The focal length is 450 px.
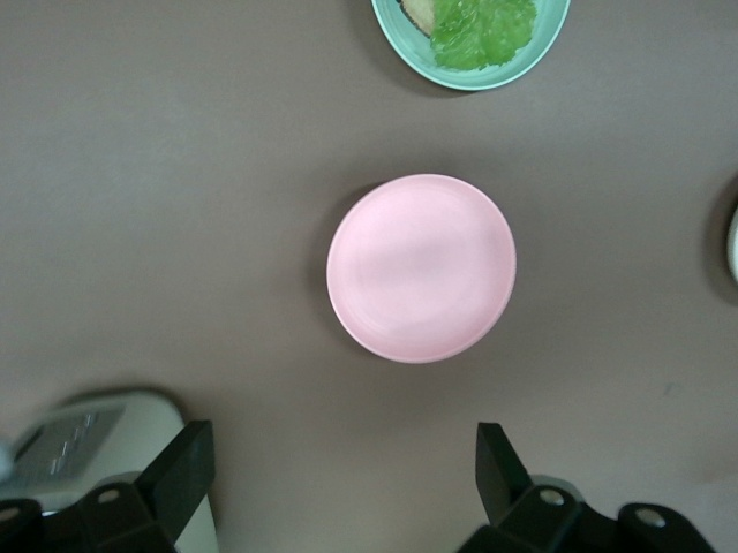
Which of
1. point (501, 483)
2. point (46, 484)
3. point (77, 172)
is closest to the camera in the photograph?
point (501, 483)

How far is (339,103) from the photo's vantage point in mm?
429

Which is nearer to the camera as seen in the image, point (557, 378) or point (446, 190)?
point (446, 190)

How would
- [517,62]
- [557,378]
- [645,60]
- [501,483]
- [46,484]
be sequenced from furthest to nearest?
[557,378], [645,60], [517,62], [46,484], [501,483]

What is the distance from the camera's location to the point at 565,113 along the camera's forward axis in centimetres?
47.7

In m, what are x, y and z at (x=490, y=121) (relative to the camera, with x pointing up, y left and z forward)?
(0.167, -0.123, 0.463)

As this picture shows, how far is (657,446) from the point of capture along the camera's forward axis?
619mm

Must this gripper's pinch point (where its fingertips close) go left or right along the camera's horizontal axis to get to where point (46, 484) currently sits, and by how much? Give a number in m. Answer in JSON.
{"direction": "left", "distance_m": 0.224}

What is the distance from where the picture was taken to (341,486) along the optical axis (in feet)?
1.744

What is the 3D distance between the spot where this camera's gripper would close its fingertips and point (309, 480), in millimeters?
401

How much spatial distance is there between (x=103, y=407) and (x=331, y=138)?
0.340 metres

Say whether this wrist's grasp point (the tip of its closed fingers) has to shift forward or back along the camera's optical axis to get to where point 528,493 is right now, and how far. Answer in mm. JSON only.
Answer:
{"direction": "back", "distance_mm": 55}

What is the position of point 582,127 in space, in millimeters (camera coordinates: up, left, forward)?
(168, -229, 484)

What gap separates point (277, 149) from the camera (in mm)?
428

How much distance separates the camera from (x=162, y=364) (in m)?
0.455

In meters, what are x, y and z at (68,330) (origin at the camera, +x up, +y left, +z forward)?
(-0.047, 0.294, 0.428)

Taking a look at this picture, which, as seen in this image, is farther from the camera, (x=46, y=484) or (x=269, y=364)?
(x=269, y=364)

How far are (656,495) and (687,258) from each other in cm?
35.1

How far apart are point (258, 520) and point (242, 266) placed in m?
0.304

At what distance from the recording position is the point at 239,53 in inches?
15.80

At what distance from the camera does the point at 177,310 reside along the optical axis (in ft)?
1.458

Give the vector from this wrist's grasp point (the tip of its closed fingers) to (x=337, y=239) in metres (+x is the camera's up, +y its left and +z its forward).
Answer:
(0.103, 0.024, 0.270)

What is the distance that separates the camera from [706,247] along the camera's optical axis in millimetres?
554

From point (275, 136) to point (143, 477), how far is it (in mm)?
363

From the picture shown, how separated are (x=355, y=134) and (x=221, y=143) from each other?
127mm

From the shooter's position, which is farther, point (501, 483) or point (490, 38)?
point (490, 38)

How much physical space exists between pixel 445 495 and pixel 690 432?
365 millimetres
